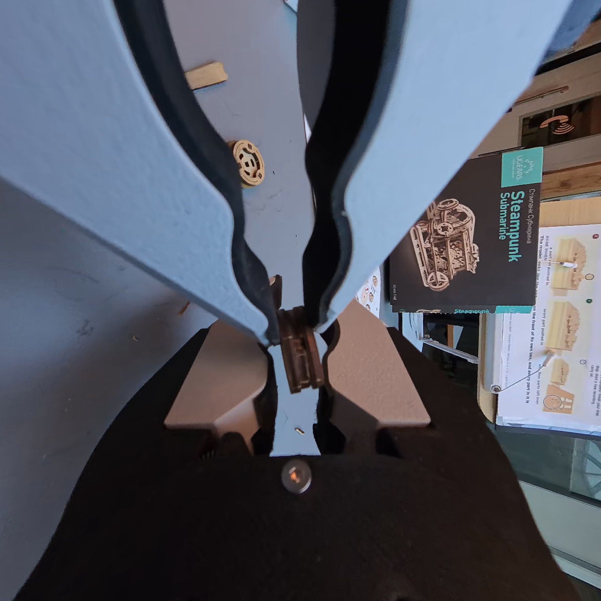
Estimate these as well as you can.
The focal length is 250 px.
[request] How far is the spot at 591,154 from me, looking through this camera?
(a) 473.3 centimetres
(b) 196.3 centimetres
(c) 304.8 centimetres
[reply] (c) 304.8 centimetres
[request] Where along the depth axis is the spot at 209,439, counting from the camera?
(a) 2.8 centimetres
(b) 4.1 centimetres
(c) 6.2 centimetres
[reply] (c) 6.2 centimetres
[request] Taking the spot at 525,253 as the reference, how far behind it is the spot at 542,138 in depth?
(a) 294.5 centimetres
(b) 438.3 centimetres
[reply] (a) 294.5 centimetres
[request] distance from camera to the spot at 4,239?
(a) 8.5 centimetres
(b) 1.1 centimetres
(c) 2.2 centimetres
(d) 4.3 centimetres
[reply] (a) 8.5 centimetres
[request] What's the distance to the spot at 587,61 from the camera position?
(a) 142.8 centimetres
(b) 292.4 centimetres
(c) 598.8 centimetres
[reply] (b) 292.4 centimetres
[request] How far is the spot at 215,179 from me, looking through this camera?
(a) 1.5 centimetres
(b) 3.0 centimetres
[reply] (b) 3.0 centimetres
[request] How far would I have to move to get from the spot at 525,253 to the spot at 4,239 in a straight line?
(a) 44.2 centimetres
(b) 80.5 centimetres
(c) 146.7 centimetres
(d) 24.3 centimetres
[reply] (a) 44.2 centimetres
